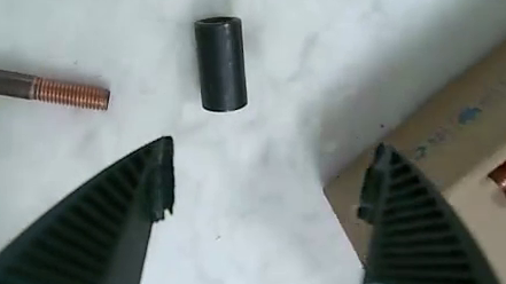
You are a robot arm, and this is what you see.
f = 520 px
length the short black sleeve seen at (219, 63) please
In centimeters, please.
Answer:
3.5 cm.
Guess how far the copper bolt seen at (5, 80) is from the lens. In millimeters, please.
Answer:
194 mm.
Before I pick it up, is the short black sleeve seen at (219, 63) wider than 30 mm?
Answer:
No.
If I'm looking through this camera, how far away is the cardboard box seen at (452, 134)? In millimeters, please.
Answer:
185 mm.
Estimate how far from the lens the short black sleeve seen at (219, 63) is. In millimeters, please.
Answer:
189 mm.
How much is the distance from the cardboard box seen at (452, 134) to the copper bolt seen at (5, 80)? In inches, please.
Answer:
6.5 in.
